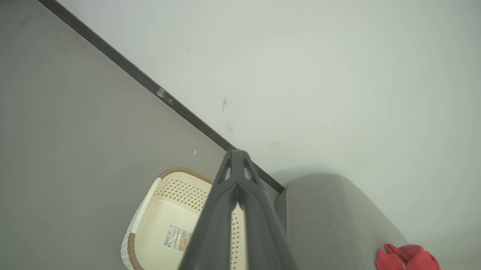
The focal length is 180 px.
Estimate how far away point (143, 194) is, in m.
0.49
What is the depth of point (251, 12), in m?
0.49
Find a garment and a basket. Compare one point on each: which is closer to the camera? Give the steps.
Garment: pixel (410, 256), depth: about 44.4 cm
Basket: pixel (167, 213), depth: about 49.6 cm
Comparison: 44.4 < 49.6
Closer to the camera: garment
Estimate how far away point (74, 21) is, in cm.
58.8
